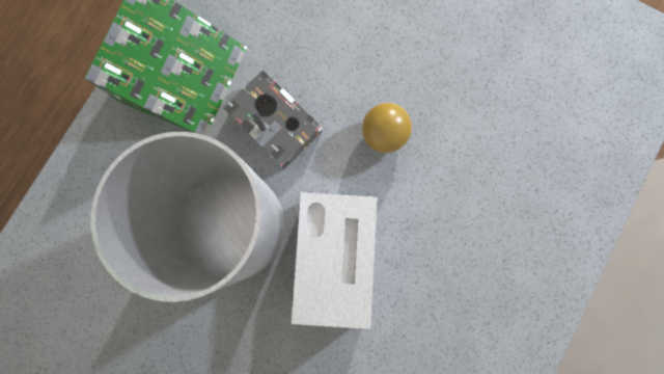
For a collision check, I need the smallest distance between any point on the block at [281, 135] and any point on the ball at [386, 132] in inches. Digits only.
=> 2
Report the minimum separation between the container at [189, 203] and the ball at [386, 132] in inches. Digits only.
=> 5
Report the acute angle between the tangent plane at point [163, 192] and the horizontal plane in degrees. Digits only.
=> 90
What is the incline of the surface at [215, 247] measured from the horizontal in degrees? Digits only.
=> 0
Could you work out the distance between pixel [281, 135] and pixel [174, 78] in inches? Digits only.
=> 6
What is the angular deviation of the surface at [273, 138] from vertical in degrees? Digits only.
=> 90
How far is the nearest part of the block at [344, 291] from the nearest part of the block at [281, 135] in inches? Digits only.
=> 2
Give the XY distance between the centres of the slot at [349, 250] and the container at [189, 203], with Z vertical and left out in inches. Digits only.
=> 6
